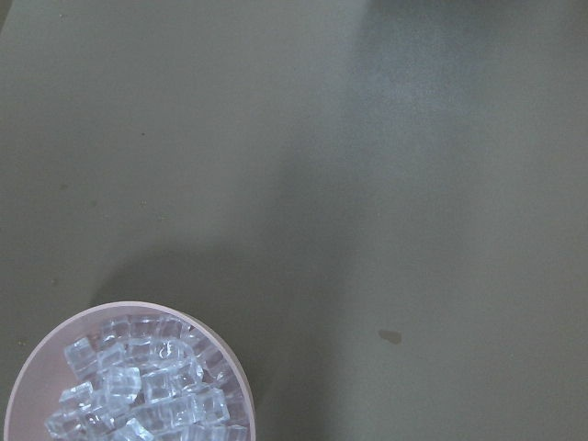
Prompt: If you measured straight from point <471, 137> to point <99, 117> with a ruler, what would you get?
Response: 387 millimetres.

Prompt: Less than 1000 millimetres between the lens and point <99, 117>?
Response: Yep.

Prompt: Is point <192, 349> in front of point <224, 58>, as seen from the camera?
Response: Yep.

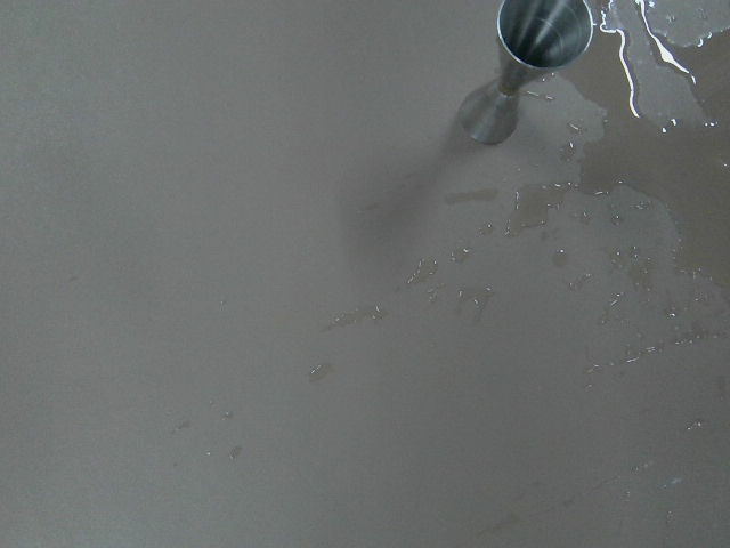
Prompt: If you measured straight from point <249, 372> to point <92, 429> with a ruler, what would you get?
Response: 109 millimetres.

Prompt: Less than 240 millimetres between the lens and point <92, 429>?
Response: Nope.

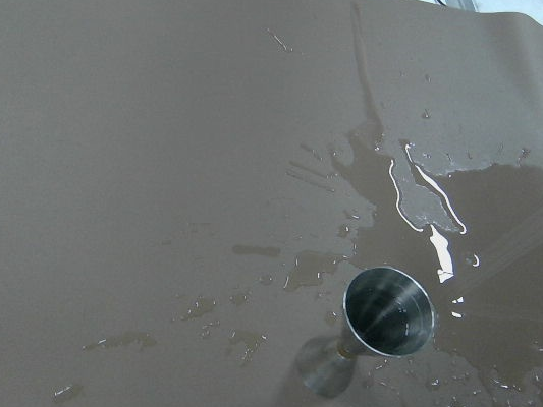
Prompt: If you measured straight from point <518, 391> to point <324, 259> with a ruler, what would you get?
Response: 172 millimetres.

Prompt: Less than 600 millimetres between the lens and point <4, 221>?
Response: Yep.

